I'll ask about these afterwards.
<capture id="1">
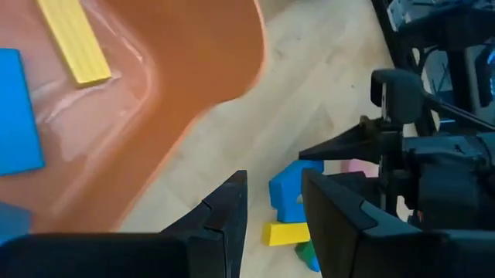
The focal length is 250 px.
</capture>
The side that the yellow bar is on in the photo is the left.
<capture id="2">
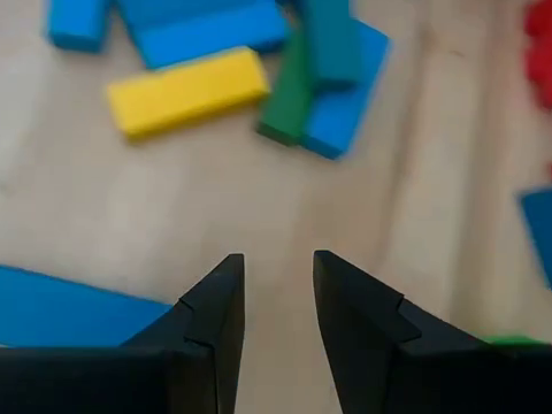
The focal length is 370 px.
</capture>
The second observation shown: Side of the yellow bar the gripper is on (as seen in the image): right
